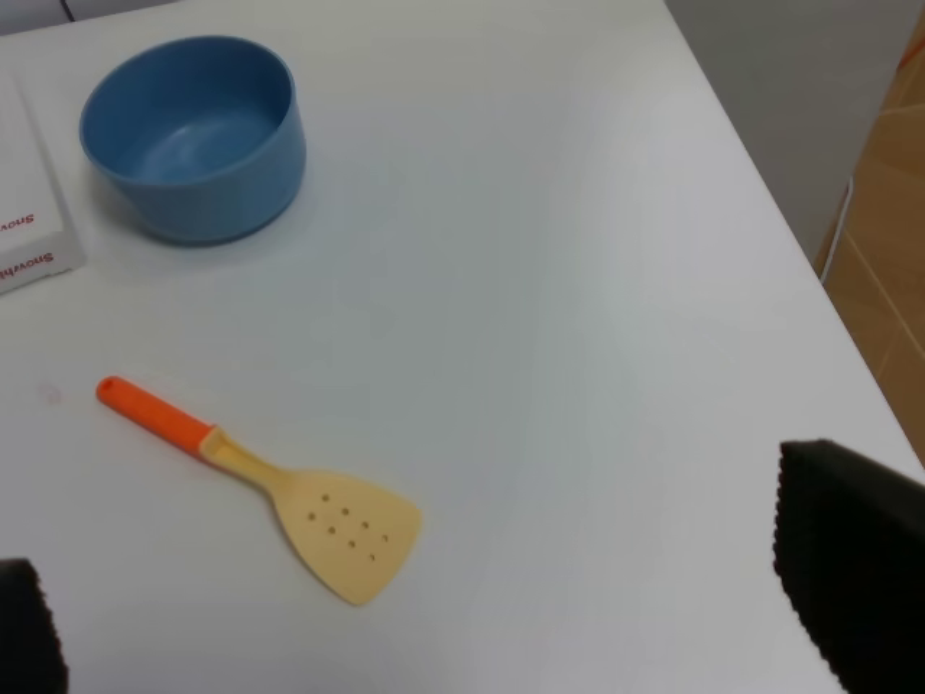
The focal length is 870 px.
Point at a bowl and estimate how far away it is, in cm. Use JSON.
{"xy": [195, 138], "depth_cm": 52.3}
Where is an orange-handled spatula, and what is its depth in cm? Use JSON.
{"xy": [268, 487], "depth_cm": 37.5}
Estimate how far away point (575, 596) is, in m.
0.353
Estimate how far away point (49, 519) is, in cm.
38.6
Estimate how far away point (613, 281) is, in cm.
44.8
